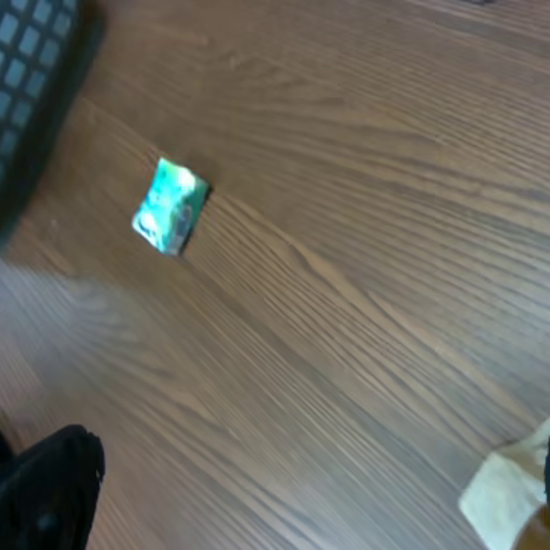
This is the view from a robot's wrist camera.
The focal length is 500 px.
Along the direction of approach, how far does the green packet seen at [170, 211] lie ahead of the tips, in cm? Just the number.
34.6

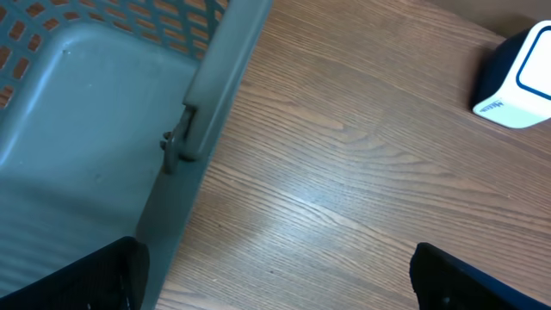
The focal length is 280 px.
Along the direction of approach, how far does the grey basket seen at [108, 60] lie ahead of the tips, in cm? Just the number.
32.2

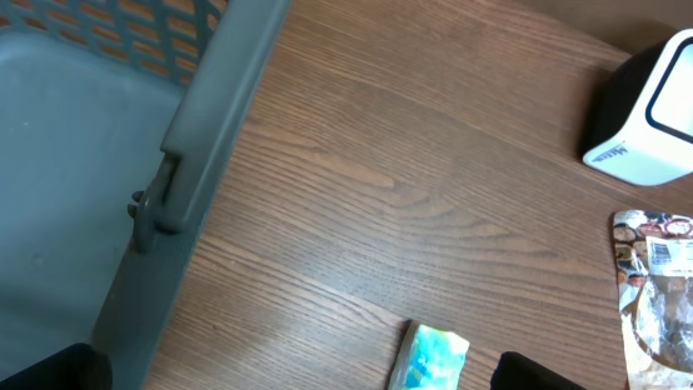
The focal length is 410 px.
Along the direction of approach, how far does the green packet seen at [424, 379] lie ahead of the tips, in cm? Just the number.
18.5

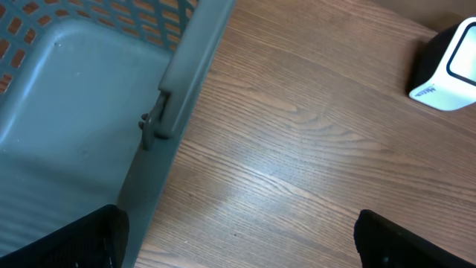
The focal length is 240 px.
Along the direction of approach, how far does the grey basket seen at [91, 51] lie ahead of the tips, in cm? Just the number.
32.6

